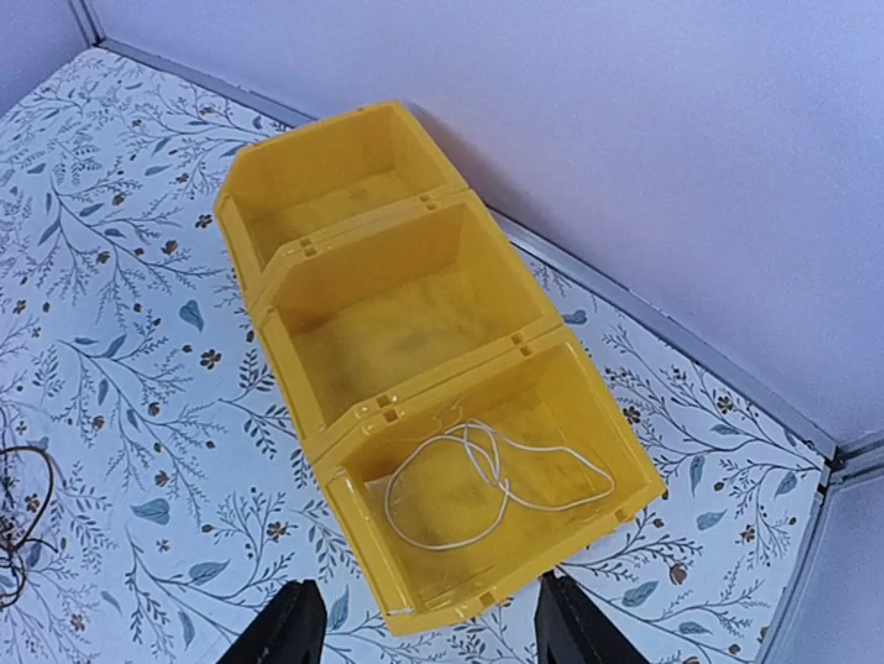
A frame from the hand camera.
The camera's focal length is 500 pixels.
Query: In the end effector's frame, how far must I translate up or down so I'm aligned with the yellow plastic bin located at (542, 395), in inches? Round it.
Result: The up/down move of the end effector in its own frame that lines it up with the yellow plastic bin located at (542, 395) is 4 in down.
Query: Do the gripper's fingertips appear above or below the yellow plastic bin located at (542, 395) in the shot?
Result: The gripper's fingertips appear below the yellow plastic bin located at (542, 395) in the shot.
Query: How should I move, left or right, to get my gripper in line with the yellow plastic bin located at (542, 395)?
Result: It's right for the yellow plastic bin located at (542, 395).
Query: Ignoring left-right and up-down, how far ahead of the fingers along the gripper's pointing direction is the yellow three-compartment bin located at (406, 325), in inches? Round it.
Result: 11 in or so.
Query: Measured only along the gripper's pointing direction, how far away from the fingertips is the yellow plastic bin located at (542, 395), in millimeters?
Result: Roughly 239 mm.
